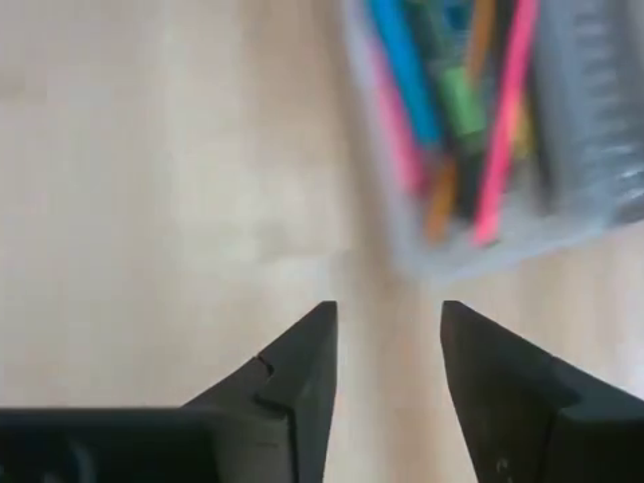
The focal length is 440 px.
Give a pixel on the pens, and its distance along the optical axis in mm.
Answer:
[456,109], 216 mm

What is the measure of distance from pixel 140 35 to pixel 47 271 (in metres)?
0.11

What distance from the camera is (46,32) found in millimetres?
182

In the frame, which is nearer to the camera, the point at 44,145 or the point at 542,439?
the point at 542,439

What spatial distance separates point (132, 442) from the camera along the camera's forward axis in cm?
3.6

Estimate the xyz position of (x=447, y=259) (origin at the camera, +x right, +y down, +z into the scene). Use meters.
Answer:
(0.070, 0.010, 0.240)

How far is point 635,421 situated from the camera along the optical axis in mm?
43

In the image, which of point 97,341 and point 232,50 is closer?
point 97,341

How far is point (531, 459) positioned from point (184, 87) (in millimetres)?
193

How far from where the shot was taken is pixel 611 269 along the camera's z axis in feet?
0.94

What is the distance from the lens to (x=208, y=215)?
0.649ft

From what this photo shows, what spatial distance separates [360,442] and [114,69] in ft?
0.67

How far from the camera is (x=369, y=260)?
0.22m

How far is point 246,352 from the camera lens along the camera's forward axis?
199 millimetres

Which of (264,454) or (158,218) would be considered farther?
(158,218)

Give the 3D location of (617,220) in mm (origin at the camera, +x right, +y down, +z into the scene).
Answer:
(183, -13, 258)

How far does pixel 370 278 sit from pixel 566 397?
6.47 inches

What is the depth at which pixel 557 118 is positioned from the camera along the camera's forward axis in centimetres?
24.5
